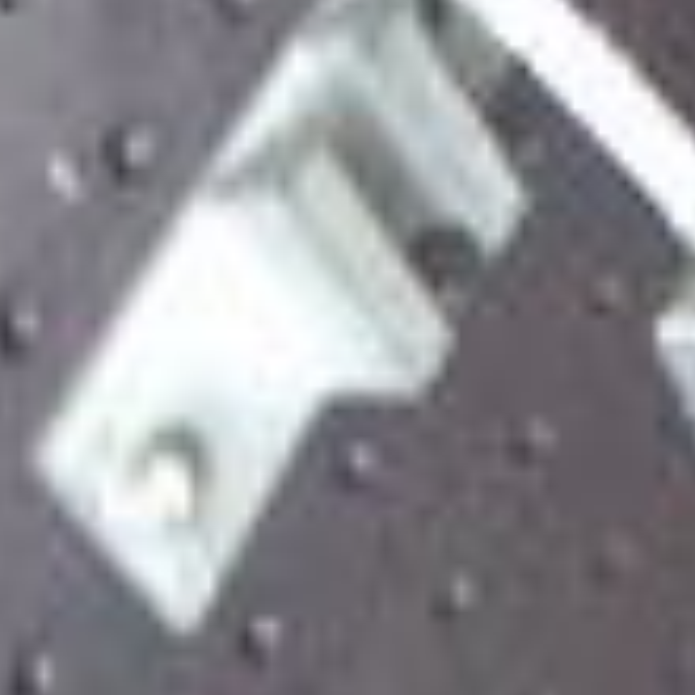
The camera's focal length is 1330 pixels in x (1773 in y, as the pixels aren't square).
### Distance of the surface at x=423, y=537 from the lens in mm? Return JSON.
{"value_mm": 207}

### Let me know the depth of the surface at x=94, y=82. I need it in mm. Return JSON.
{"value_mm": 178}

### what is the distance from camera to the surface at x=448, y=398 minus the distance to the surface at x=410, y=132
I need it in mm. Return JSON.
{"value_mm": 33}

